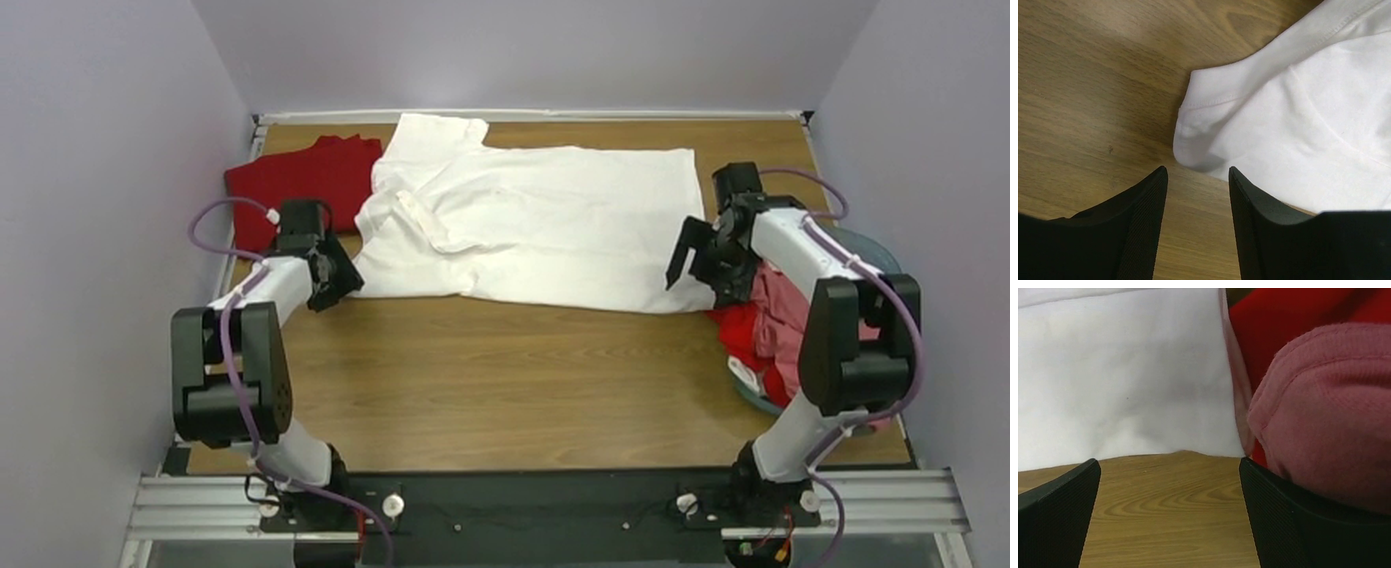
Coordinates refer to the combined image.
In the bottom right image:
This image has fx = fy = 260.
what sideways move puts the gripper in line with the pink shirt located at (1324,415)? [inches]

2.3 in right.

